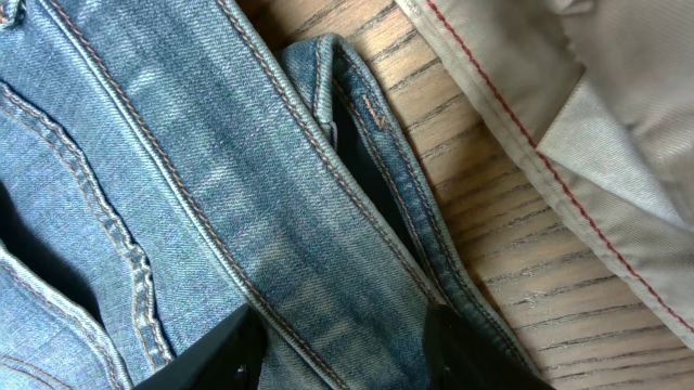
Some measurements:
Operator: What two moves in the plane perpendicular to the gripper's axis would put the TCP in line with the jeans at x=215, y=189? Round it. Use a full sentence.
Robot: To center the jeans at x=215, y=189 on the tool axis, the gripper moves 0.03 metres left and 0.04 metres up.
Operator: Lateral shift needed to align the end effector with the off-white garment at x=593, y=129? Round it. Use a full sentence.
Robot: The lateral shift required before the jaws line up with the off-white garment at x=593, y=129 is 0.05 metres right.
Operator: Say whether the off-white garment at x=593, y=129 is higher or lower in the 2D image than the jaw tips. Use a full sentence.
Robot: The off-white garment at x=593, y=129 is higher in the 2D image.
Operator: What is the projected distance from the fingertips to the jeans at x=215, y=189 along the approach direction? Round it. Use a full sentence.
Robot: Along where the gripper points, the separation between its tips and the jeans at x=215, y=189 is 0.01 metres.
